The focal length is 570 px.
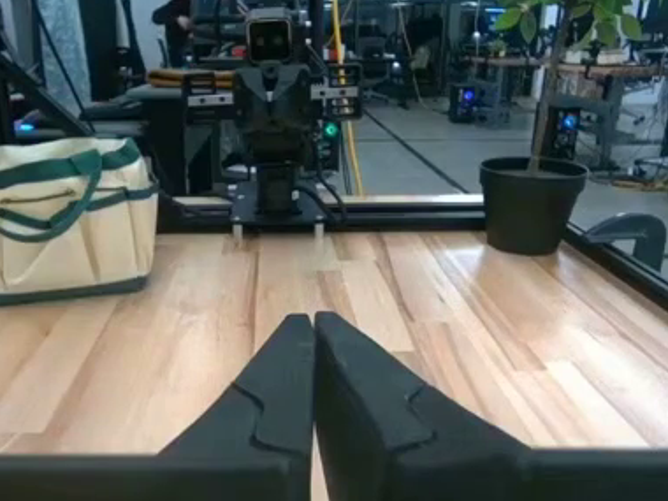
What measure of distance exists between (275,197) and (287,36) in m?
0.233

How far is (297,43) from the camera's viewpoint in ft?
1.908

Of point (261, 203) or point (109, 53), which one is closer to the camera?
point (261, 203)

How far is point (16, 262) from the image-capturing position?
500 mm

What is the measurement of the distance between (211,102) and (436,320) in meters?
0.309

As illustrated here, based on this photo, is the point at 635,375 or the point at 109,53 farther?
the point at 109,53

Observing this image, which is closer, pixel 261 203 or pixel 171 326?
pixel 171 326

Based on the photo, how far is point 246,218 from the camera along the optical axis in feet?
2.405

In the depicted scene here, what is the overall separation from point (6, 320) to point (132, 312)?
11.7 centimetres

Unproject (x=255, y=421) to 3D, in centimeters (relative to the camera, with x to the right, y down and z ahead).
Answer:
(-0.9, 1.9, 6.4)

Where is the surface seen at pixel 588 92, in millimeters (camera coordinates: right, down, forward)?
(2195, -1388, 5269)

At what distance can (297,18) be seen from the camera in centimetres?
57.0

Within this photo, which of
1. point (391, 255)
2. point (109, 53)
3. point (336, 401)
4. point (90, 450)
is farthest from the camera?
point (109, 53)

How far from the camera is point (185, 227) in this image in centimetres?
74.9

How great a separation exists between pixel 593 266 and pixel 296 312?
356mm

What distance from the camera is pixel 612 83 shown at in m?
5.083

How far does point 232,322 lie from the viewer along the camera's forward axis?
517 mm

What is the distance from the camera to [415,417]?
0.068 m

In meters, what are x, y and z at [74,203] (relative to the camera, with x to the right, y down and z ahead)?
(-0.241, -0.044, 0.503)

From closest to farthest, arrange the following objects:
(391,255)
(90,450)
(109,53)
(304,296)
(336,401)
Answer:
(336,401), (90,450), (304,296), (391,255), (109,53)

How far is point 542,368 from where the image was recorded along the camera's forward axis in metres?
0.471

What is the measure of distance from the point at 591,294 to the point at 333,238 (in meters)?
0.299

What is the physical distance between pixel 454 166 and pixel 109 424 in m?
4.624
